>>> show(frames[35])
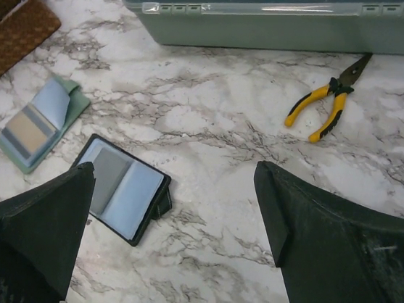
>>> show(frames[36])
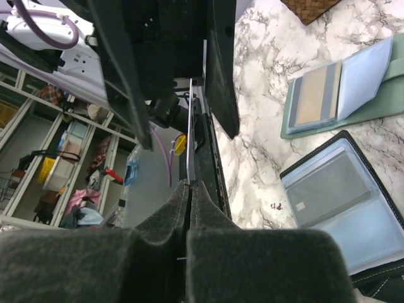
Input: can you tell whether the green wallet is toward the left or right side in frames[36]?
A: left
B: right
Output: B
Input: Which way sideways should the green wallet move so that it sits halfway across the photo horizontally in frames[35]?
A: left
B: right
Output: B
